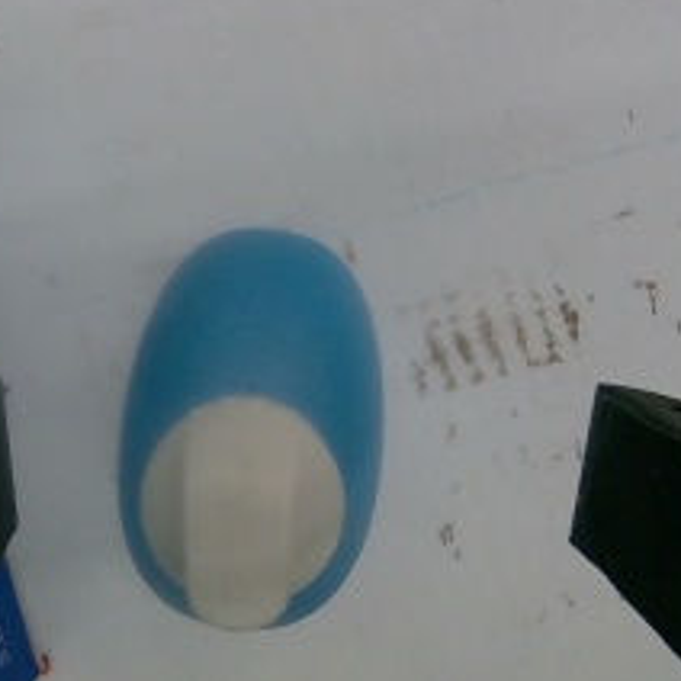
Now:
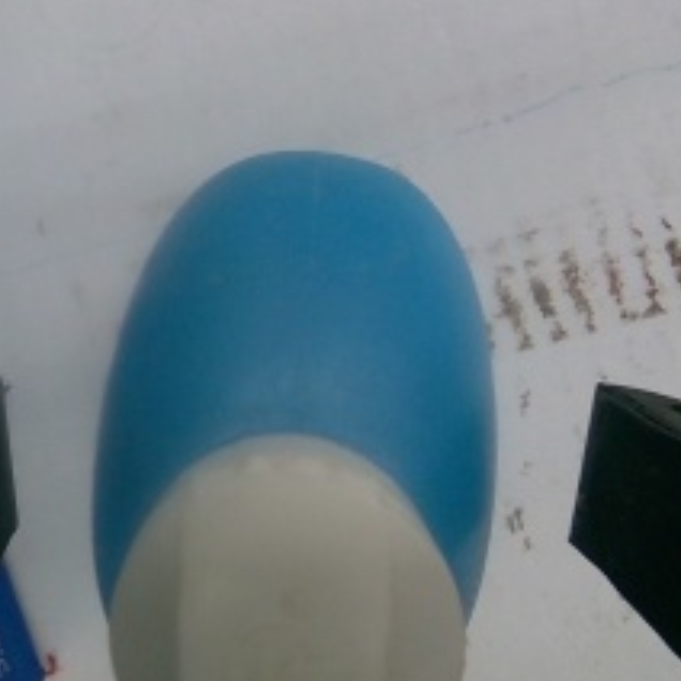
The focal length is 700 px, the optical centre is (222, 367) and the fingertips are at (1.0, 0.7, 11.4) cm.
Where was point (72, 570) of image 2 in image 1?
[67, 576]
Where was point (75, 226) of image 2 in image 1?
[82, 282]
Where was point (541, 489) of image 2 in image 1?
[467, 507]
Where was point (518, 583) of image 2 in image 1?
[449, 588]
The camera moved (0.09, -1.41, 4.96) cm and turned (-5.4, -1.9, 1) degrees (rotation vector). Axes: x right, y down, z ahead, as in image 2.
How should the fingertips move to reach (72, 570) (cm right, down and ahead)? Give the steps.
Same point in image 1: (67, 576)
Lens distortion: small
Without the rotation = (67, 576) rotated by (5.4, 1.9, -1) degrees = (97, 507)
Disparity in y = 507 - 570 = -63 px
Pixels from centre = 507 - 367 = 140 px
Depth = (focal length × move down - pixels from centre × move ahead) / disparity = (700 × (-1.41) - 140 × 4.96) / (-63) = (-987 - 694.4) / (-63) = -1681.4 / (-63) = 26.7 cm
Right of the camera = (x - centre x) × depth / focal length = (72 - 222) × 26.7 / 700 = -5.7 cm
Down from the camera = (y - centre y) × depth / focal length = (570 - 367) × 26.7 / 700 = 7.7 cm
Offset = (right, down, depth) - fingertips = (-5.7, 7.7, 26.7) - (1.0, 0.7, 11.4) = (-6.7, 7.0, 15.3) cm
Between the fingers? no
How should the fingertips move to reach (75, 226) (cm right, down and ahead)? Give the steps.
Same point in image 1: (82, 282)
Lens distortion: small
Without the rotation = (82, 282) rotated by (5.4, 1.9, -1) degrees = (102, 217)
Disparity in x = 102 - 75 = 27 px
Pixels from centre = 102 - 222 = -120 px
Depth = (focal length × move right - pixels from centre × move ahead) / disparity = (700 × 0.09 - (-120) × 4.96) / 27 = (63 - (-595.2)) / 27 = 658.2 / 27 = 24.4 cm
Right of the camera = (x - centre x) × depth / focal length = (75 - 222) × 24.4 / 700 = -5.1 cm
Down from the camera = (y - centre y) × depth / focal length = (226 - 367) × 24.4 / 700 = -4.9 cm
Offset = (right, down, depth) - fingertips = (-5.1, -4.9, 24.4) - (1.0, 0.7, 11.4) = (-6.1, -5.6, 13.0) cm
Between the fingers? no
